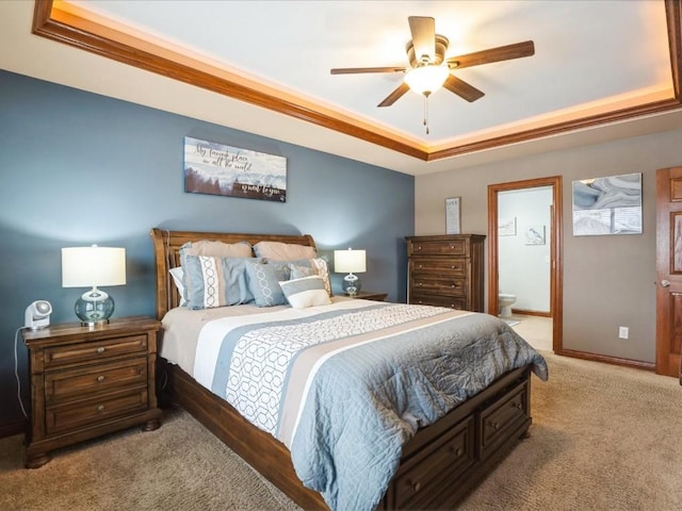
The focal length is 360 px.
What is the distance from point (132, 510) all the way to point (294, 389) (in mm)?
994

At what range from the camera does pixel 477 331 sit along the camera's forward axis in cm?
207

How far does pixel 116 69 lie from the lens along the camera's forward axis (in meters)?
2.29

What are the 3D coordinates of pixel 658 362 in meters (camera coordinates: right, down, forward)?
(3.04, 1.03, 3.41)

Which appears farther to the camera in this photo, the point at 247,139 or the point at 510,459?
the point at 247,139

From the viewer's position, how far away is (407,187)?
5371mm

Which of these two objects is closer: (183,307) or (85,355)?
(85,355)

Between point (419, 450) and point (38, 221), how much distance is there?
2.75 meters

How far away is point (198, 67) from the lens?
2527 mm

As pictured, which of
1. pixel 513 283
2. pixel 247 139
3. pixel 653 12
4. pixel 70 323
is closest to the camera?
pixel 653 12

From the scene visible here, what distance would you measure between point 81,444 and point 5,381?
0.68 metres

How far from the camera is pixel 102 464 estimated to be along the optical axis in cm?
199

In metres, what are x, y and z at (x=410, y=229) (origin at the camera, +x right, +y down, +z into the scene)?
(1.07, -0.40, 5.43)

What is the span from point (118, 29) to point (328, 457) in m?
2.64

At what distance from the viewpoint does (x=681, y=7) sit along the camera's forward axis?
1877mm

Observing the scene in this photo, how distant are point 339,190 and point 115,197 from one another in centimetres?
240

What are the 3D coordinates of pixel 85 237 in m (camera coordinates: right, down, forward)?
(-1.85, -0.13, 2.57)

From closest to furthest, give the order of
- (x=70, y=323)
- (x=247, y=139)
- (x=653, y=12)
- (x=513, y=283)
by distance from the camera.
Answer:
(x=653, y=12)
(x=70, y=323)
(x=247, y=139)
(x=513, y=283)

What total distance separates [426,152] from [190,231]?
3.07 meters

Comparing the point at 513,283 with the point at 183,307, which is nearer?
the point at 183,307

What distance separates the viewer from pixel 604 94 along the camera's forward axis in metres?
3.07

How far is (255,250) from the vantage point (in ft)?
10.8

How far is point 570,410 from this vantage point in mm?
2637
